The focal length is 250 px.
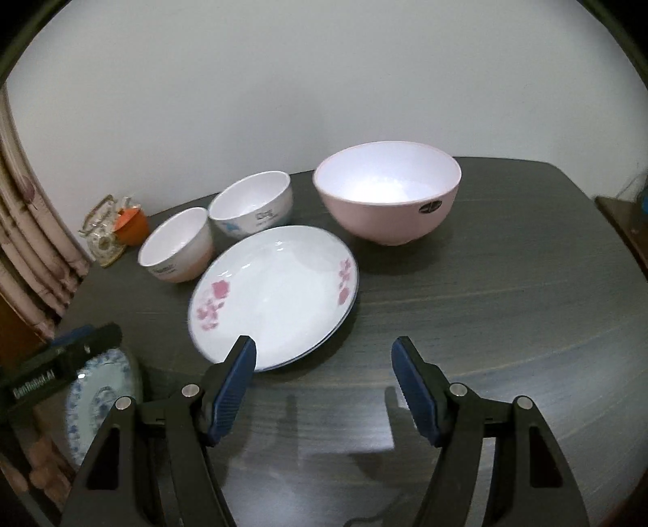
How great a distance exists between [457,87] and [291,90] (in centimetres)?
28.0

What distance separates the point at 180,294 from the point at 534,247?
0.45 metres

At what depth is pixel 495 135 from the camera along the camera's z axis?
12.73 inches

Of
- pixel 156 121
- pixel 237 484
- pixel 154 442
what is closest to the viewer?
pixel 237 484

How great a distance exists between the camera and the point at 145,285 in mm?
330

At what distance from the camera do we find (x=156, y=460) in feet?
0.49

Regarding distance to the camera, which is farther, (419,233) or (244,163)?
(244,163)

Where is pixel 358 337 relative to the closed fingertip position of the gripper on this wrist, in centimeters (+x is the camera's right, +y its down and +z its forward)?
(2.9, 1.4, 7.4)

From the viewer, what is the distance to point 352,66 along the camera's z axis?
0.939ft

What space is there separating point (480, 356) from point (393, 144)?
0.25 metres

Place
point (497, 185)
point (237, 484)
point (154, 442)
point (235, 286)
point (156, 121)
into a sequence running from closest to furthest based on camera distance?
point (237, 484)
point (154, 442)
point (235, 286)
point (497, 185)
point (156, 121)

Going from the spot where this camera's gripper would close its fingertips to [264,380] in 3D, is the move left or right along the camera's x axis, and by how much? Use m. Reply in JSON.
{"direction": "left", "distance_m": 0.050}

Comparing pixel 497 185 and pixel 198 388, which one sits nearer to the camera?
pixel 198 388

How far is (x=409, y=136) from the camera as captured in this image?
366mm

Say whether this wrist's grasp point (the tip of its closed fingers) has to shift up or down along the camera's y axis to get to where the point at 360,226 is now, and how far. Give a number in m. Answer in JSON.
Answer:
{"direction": "up", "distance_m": 0.081}

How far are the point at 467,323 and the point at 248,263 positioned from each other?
233 mm

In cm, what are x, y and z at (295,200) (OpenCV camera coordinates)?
(-4.2, -11.9, 37.4)

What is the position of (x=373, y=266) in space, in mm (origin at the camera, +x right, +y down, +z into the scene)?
(52, -11, 250)

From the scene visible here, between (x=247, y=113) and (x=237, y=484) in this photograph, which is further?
(x=247, y=113)

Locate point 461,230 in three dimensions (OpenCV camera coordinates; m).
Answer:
(0.163, -0.055, 0.256)

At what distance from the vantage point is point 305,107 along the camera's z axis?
0.35m

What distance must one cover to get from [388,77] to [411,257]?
11.84 inches

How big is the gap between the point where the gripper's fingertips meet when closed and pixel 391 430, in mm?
85

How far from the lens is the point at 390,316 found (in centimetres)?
21.0

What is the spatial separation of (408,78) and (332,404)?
0.45 metres

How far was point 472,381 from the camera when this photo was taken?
0.15 metres

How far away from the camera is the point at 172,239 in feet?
1.05
